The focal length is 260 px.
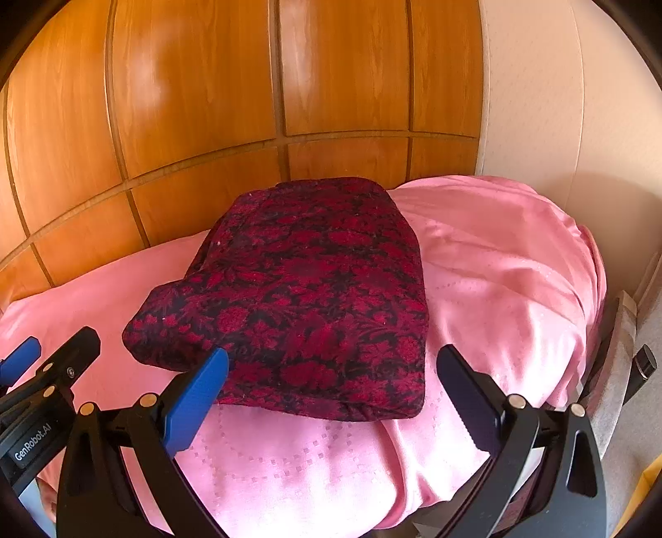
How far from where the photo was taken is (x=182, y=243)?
0.482m

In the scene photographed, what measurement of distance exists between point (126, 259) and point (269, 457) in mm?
535

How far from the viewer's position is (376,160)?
69.9cm

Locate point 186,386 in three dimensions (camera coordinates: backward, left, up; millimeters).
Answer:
(-74, 51, -38)

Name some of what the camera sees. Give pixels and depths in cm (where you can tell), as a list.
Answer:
- grey strip [616, 361]
- pale wall [558, 103]
- pink bedspread [497, 264]: 34.6 cm

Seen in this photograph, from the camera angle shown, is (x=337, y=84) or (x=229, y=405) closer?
(x=229, y=405)

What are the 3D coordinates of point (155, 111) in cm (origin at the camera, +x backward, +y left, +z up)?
(-35.9, 37.3, 35.4)

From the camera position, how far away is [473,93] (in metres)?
0.675

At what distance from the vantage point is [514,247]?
381 mm

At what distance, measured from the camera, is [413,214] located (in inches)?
19.25

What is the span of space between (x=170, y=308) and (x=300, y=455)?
0.149 meters

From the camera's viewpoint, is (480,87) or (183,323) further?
(480,87)

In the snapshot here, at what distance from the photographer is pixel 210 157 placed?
489 mm

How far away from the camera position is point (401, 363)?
147 millimetres

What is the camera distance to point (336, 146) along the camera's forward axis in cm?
62.1

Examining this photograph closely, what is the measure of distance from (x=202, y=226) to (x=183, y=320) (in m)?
0.523

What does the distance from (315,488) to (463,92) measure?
1102mm

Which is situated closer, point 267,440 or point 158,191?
point 267,440
